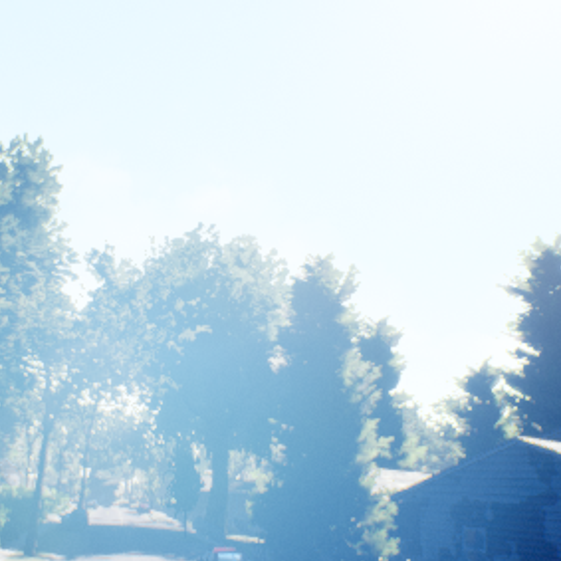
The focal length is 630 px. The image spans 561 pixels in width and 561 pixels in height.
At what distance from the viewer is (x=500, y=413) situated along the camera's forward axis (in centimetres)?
6197

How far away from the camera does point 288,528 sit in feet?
89.3

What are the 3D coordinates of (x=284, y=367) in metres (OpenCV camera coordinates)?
(-0.02, 4.49, 32.43)

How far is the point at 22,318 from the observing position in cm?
3572

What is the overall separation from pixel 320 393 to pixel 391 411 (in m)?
30.3

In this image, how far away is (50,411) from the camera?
34.6 metres

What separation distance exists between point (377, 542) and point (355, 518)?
1313 mm

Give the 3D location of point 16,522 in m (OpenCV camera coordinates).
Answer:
(-17.48, 16.02, 39.48)

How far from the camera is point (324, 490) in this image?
2927 centimetres

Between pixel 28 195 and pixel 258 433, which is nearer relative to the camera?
pixel 28 195

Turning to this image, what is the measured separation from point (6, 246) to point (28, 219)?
5586mm

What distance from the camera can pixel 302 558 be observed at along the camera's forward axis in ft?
91.0

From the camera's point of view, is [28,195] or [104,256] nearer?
[28,195]

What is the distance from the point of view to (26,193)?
4270 cm

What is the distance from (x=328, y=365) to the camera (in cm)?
3087

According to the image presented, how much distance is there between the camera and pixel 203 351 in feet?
192

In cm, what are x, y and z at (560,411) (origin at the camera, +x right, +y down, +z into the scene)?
(1997, 971, 4976)

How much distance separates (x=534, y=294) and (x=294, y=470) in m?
32.7

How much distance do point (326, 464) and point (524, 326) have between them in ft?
95.4

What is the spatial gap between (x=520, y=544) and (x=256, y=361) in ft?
138
